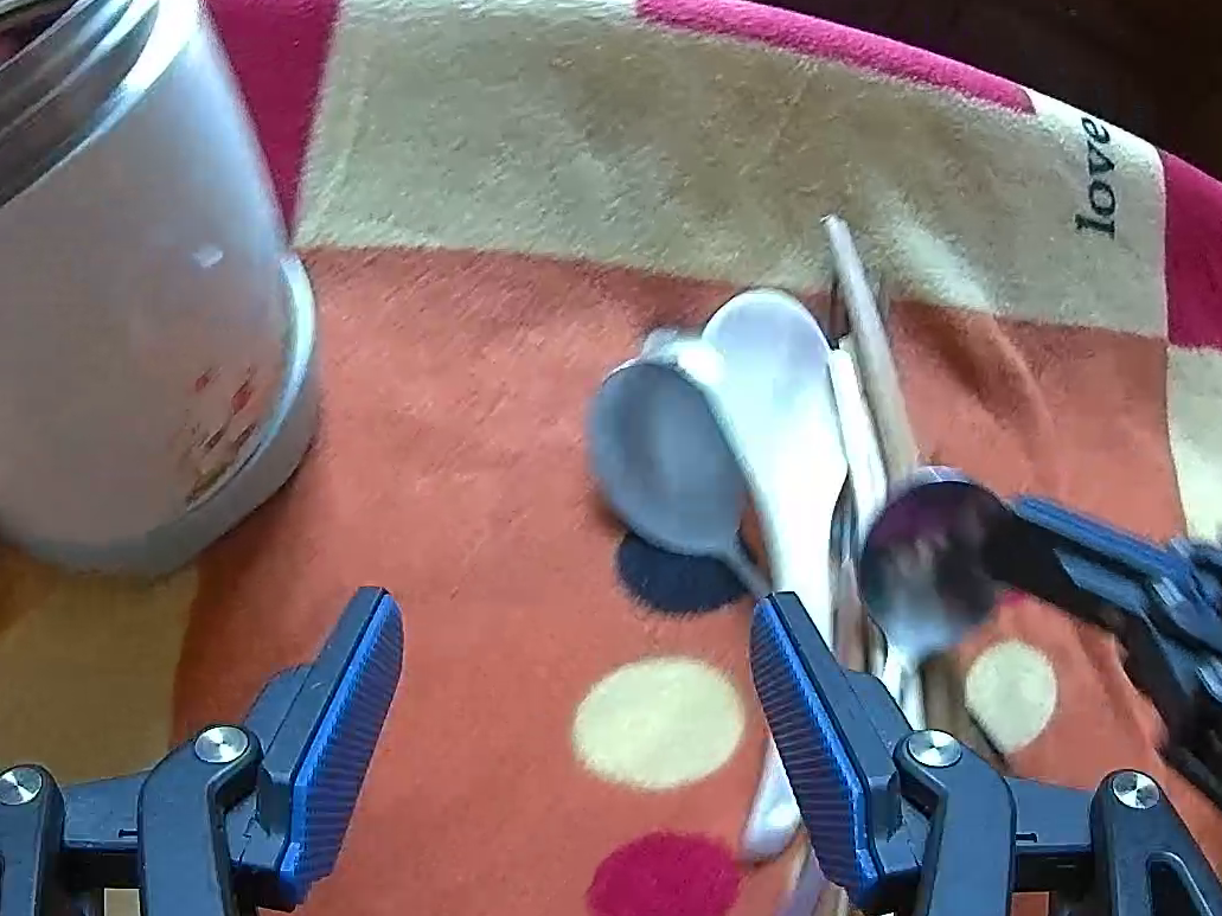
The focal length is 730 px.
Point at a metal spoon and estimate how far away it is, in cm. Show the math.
Pixel: (665, 467)
Endpoints: (601, 491), (736, 461)
Span in the image = sqrt((736 - 601)^2 + (491 - 461)^2) = 138 px
Actual span ≈ 3.7 cm
Distance from the camera = focal length * actual span / span in the image = 730 * 3.7 / 138 = 19.6 cm
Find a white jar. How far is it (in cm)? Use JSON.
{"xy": [65, 280], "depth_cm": 8.9}
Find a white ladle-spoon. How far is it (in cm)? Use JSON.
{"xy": [776, 388], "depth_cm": 18.4}
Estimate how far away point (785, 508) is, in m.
0.181
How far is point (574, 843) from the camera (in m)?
0.147
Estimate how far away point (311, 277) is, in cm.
20.3
